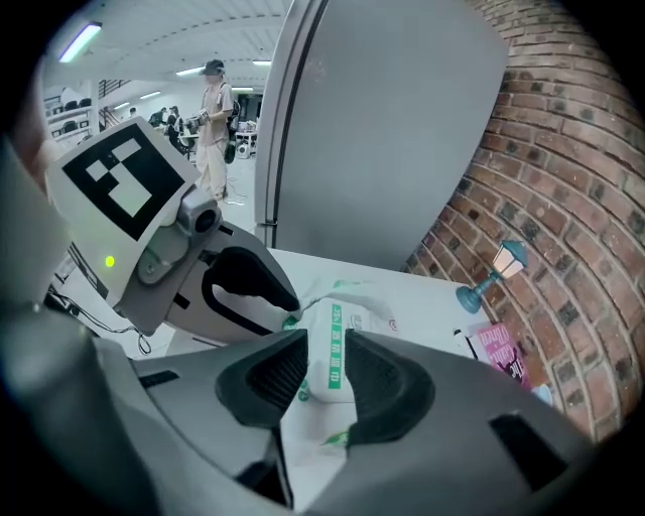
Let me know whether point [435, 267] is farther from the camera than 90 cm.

nope

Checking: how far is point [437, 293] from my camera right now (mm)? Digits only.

280

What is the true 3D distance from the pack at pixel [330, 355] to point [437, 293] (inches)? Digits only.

11.4

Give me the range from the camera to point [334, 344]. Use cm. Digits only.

12.5

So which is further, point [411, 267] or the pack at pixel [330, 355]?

point [411, 267]

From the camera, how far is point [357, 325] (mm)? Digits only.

147

